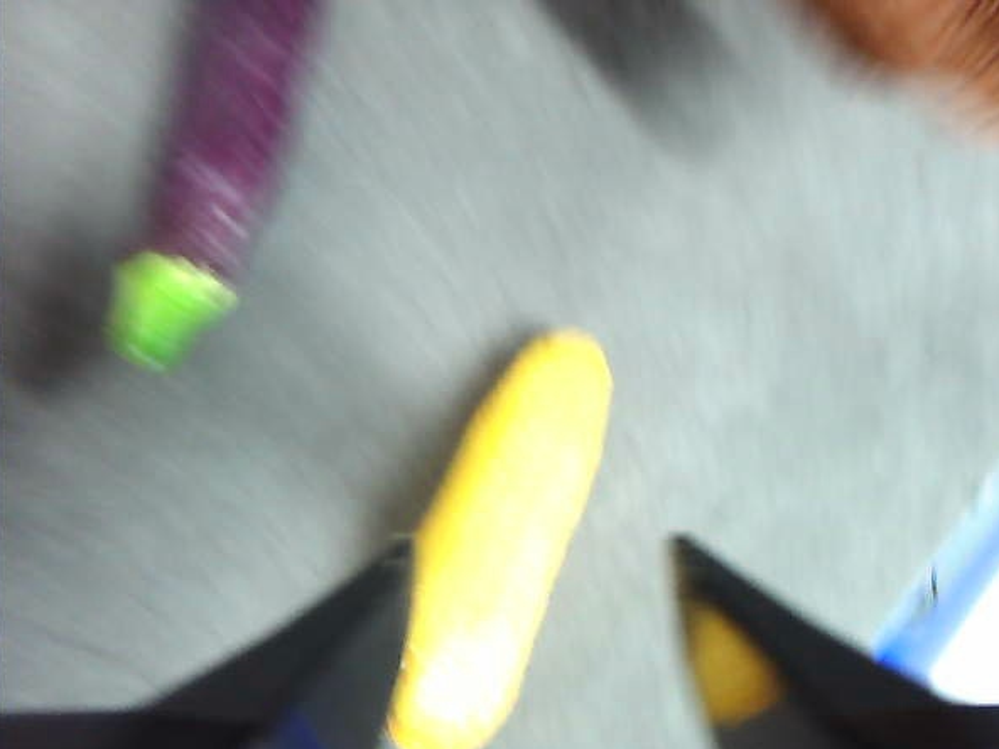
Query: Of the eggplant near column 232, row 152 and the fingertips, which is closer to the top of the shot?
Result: The eggplant near column 232, row 152.
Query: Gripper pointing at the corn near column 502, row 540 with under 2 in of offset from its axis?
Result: Yes.
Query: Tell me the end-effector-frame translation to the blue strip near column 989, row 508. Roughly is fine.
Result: Right: 7 in, down: 3 in, forward: 7 in.
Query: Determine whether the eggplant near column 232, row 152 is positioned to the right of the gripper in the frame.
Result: No.
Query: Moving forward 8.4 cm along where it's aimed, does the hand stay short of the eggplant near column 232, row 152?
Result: Yes.
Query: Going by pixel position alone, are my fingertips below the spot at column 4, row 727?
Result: No.
